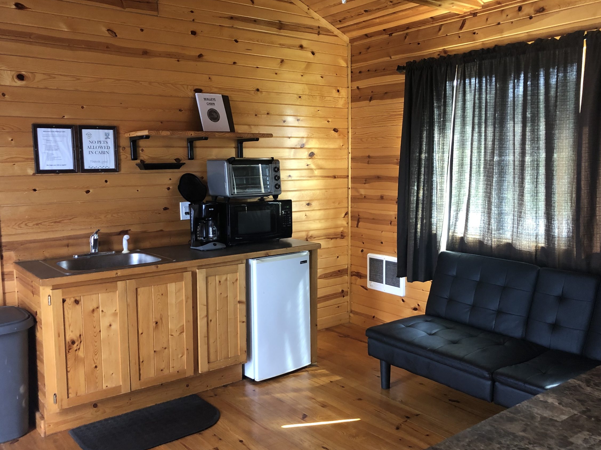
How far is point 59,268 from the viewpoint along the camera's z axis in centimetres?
304

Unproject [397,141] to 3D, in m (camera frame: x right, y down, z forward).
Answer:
(0.77, -0.67, 4.40)

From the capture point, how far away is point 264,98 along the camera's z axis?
14.1 ft

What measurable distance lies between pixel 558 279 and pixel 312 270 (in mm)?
1586

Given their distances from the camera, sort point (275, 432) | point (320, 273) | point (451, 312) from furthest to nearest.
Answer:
1. point (320, 273)
2. point (451, 312)
3. point (275, 432)

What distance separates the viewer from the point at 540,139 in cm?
338

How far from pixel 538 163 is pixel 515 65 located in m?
0.63

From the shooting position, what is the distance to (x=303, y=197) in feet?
15.2

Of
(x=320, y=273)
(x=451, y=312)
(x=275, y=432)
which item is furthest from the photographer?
(x=320, y=273)

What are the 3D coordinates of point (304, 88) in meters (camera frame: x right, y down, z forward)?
(0.03, -1.12, 4.55)

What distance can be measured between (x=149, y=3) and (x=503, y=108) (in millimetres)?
2396

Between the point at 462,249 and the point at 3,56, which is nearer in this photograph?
the point at 3,56

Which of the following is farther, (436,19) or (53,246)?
(436,19)

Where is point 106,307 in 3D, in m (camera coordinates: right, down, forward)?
(-1.06, 0.45, 3.00)

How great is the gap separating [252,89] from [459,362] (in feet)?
8.21

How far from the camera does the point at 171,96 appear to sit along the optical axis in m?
3.77

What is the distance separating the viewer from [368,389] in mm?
3530

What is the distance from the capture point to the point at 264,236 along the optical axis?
3.85 metres

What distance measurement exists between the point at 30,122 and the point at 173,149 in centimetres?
92

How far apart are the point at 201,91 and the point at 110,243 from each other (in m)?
1.24

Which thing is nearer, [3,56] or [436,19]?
[3,56]

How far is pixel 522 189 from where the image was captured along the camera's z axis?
11.4 feet

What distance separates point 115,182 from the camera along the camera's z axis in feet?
11.7
